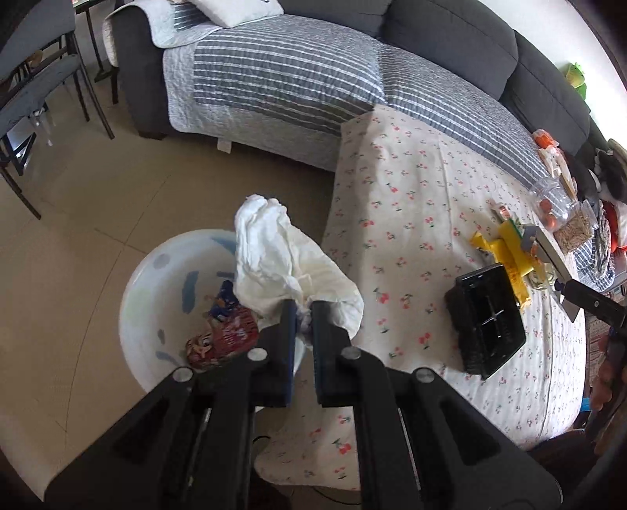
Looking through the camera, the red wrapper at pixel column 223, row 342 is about 25 centimetres away.
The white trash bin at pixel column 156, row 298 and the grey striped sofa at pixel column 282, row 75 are 47 centimetres apart.
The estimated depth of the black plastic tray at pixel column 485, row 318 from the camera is 20 centimetres.
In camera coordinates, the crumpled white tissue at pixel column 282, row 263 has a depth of 12 centimetres.
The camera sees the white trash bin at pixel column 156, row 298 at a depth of 24 centimetres.
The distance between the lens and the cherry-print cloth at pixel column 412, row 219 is 28 centimetres.
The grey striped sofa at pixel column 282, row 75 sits 42 centimetres from the camera.
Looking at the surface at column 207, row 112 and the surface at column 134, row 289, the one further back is the surface at column 207, row 112.
